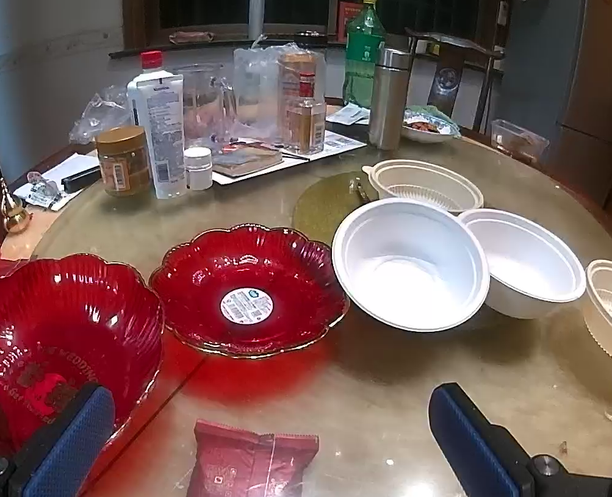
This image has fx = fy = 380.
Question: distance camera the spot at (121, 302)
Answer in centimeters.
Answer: 25 cm.

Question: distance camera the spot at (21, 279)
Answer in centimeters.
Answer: 25 cm.

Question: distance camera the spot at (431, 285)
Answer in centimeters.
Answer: 31 cm.

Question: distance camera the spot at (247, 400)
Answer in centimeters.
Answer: 27 cm.

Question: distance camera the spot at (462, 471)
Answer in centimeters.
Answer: 8 cm.

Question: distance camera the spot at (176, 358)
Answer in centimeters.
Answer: 29 cm.

